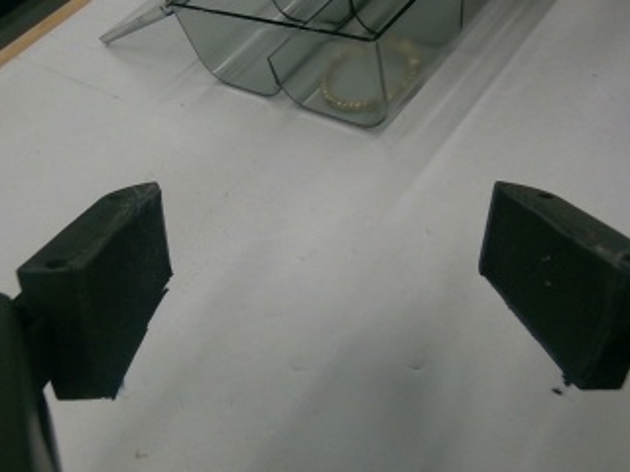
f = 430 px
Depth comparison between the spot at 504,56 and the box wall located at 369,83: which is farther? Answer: the spot at 504,56
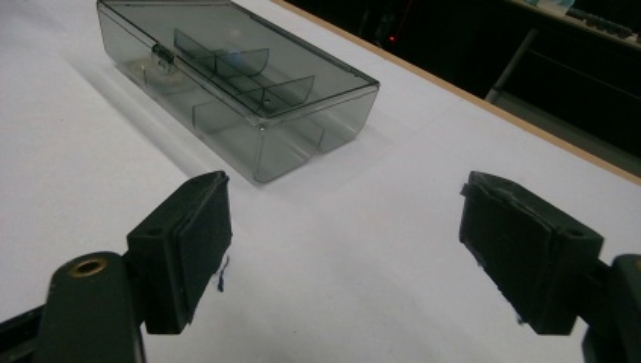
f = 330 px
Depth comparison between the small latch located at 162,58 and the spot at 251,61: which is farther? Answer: the spot at 251,61
